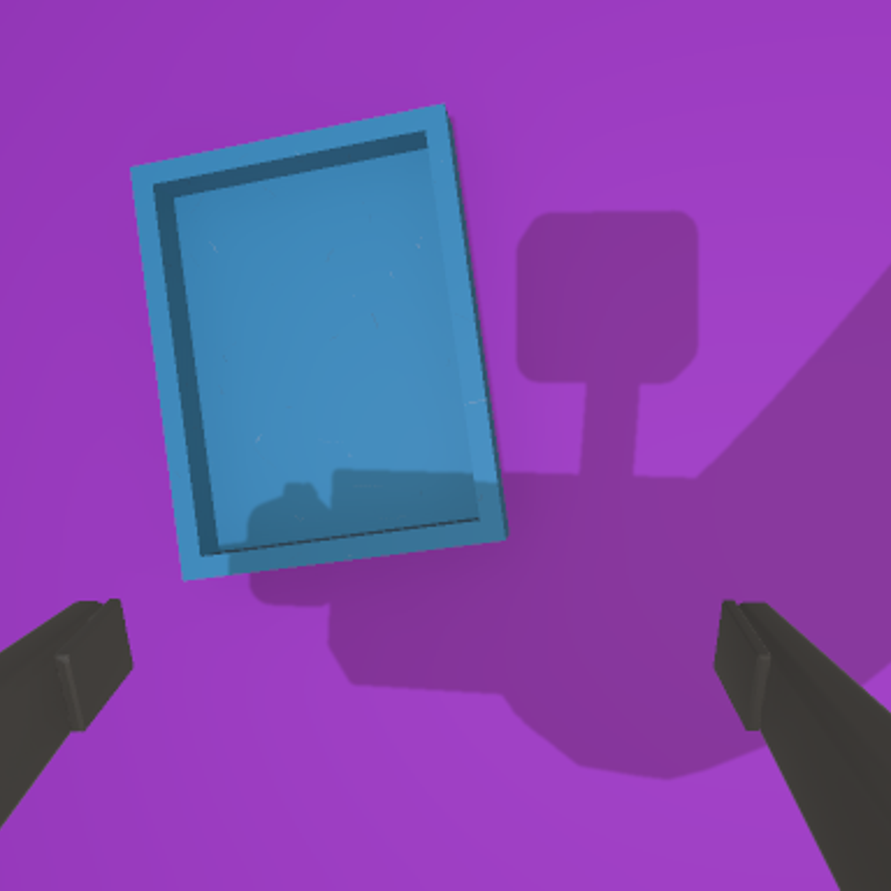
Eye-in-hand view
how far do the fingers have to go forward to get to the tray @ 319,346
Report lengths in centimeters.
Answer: Roughly 10.3 centimetres ahead of the tips.
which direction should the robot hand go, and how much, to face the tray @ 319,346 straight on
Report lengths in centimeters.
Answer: Correction is 4.0 centimetres left and 3.3 centimetres up.
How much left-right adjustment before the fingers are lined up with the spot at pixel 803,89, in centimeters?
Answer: Maybe 10.5 centimetres right.
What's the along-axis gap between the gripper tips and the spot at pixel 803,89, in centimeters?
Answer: 11.3 centimetres from the fingertips.
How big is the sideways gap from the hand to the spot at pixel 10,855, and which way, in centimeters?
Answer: Should be 14.6 centimetres left.
